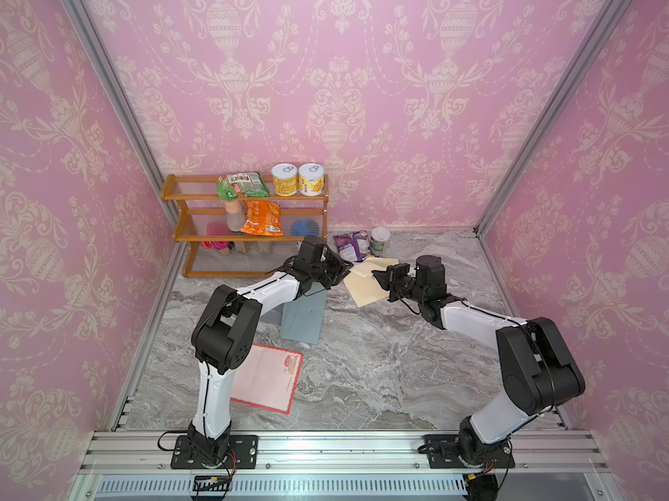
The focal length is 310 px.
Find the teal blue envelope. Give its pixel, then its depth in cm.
(302, 320), 97.7 cm
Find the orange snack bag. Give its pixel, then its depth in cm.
(262, 218), 99.9 cm
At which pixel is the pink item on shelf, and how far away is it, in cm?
(213, 229), 105.3 cm
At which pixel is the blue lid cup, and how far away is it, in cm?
(306, 227), 107.8 cm
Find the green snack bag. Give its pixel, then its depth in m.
(230, 188), 0.883 m
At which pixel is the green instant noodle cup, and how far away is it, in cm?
(380, 236), 112.1 cm
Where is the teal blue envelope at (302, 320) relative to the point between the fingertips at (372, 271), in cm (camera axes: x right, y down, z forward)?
-20.9, 15.5, 5.7
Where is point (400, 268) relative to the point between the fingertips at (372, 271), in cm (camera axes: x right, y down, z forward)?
5.9, -1.1, -8.8
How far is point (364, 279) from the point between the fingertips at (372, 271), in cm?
14.9
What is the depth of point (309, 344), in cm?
93.1
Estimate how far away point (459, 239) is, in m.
1.201
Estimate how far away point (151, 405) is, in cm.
82.8
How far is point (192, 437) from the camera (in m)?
0.659
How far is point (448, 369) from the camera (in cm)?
88.5
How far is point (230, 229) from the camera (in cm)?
101.2
